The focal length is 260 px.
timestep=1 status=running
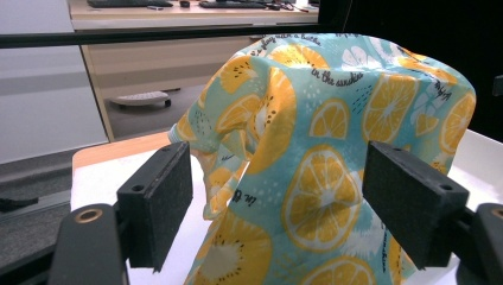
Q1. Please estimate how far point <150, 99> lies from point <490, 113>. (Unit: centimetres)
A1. 196.8

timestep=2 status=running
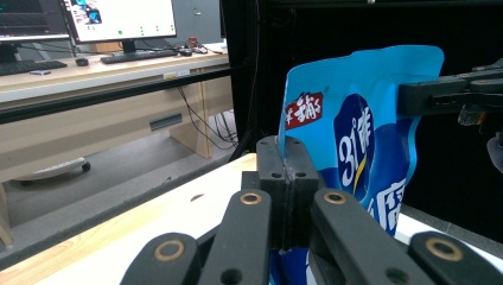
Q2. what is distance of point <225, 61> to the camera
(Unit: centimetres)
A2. 167.1

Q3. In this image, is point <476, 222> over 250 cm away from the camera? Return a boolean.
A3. false

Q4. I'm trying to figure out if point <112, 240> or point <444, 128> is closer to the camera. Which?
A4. point <112, 240>

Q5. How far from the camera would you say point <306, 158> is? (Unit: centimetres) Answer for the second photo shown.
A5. 9.5

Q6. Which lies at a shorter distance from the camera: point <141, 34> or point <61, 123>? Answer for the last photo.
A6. point <61, 123>

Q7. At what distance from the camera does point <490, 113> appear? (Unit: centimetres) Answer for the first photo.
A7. 113.4

